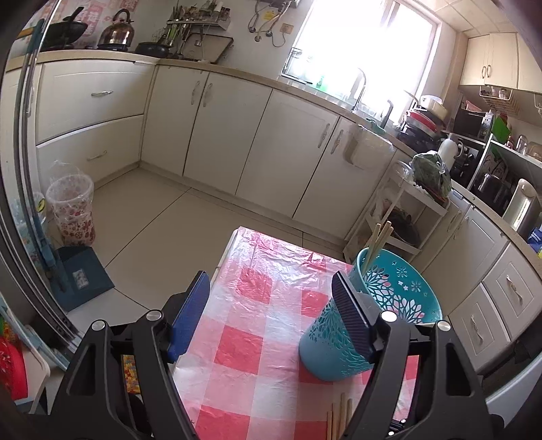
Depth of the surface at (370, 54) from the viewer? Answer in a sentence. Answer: By my estimate, the surface at (370, 54) is 112.5 centimetres from the camera.
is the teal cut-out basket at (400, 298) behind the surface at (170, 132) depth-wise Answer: no
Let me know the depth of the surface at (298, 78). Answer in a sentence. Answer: By my estimate, the surface at (298, 78) is 133.2 centimetres from the camera.
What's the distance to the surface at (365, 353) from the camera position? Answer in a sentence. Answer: From the viewpoint of this photo, the surface at (365, 353) is 6.4 centimetres away.
